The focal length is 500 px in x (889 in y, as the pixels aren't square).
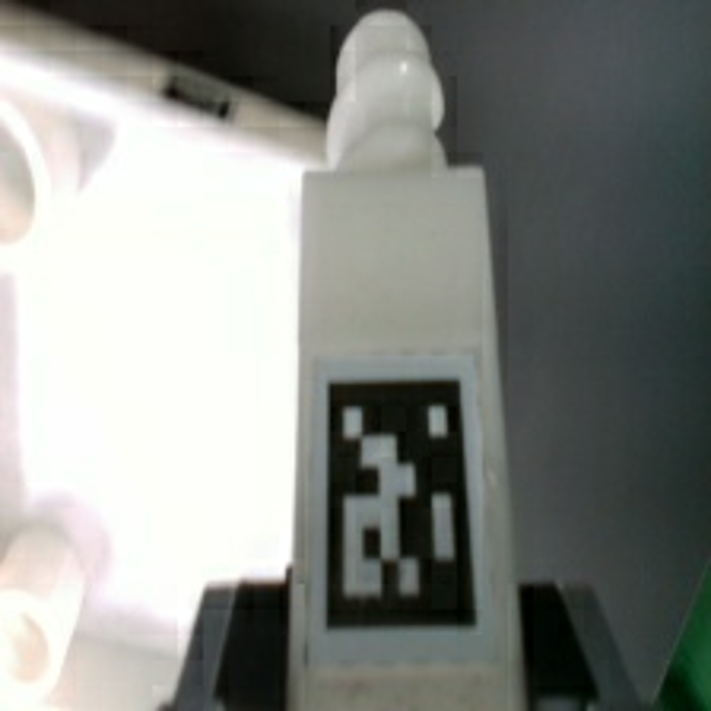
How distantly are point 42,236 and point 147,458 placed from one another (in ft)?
0.20

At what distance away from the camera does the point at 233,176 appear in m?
0.18

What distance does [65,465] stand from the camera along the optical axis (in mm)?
209

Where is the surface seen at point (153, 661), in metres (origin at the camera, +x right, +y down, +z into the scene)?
(-0.097, 0.082, 0.236)

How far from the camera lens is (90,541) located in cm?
22.0

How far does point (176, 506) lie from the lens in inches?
8.61

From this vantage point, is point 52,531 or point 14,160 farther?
point 52,531

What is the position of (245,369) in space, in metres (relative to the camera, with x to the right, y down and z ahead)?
(-0.047, 0.005, 0.205)

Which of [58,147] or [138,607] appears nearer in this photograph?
[58,147]

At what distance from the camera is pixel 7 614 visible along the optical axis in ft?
0.69

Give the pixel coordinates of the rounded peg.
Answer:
[388, 80]

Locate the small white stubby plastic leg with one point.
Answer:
[395, 318]

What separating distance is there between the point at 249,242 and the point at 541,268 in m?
0.12

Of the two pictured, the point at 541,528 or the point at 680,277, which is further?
the point at 541,528

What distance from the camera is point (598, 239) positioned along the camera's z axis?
20.4 cm

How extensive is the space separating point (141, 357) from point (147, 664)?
0.293 feet

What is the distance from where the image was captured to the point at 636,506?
239 millimetres

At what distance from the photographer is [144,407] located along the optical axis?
205 mm

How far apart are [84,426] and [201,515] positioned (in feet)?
0.17
